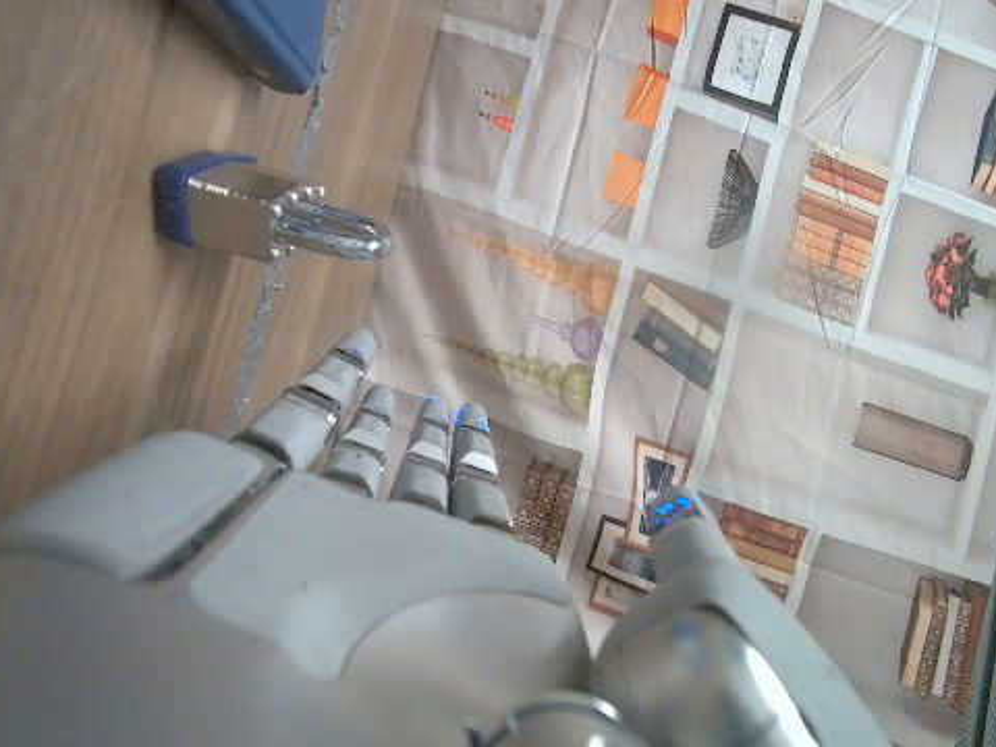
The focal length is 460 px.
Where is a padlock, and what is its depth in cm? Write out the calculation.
Location: (260, 214)
Edge pixels: (260, 261), (277, 175)
Span in the image = sqrt((277 - 260)**2 + (261 - 175)**2) = 88 px
Real span ~ 3.1 cm
Distance from the camera = focal length * real span / span in the image = 460 * 3.1 / 88 = 16.2 cm
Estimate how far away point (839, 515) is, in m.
0.564
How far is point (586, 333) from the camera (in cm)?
53.9
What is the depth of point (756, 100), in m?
0.552
